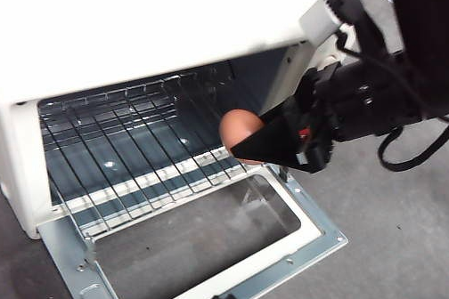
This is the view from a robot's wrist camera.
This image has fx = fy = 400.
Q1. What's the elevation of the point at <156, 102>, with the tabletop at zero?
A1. Relative to the tabletop, the height of the point at <156, 102> is 2.7 centimeters.

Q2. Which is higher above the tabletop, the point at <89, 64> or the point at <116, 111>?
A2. Of the point at <89, 64> and the point at <116, 111>, the point at <89, 64> is higher.

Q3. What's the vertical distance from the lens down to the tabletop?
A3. The camera is 39.6 centimeters above the tabletop.

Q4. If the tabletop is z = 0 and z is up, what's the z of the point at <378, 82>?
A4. The point at <378, 82> is 23.7 centimeters above the tabletop.

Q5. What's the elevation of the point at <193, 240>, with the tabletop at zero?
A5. The point at <193, 240> is 0.0 centimeters above the tabletop.

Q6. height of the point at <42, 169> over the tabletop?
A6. Relative to the tabletop, the height of the point at <42, 169> is 13.0 centimeters.

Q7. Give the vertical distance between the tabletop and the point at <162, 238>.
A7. Relative to the tabletop, the height of the point at <162, 238> is 0.0 centimeters.

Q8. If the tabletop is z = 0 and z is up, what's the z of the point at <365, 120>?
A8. The point at <365, 120> is 20.8 centimeters above the tabletop.

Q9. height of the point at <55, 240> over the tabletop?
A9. Measured up from the tabletop, the point at <55, 240> is at 4.3 centimeters.

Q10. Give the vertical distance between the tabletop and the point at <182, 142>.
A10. Relative to the tabletop, the height of the point at <182, 142> is 2.3 centimeters.

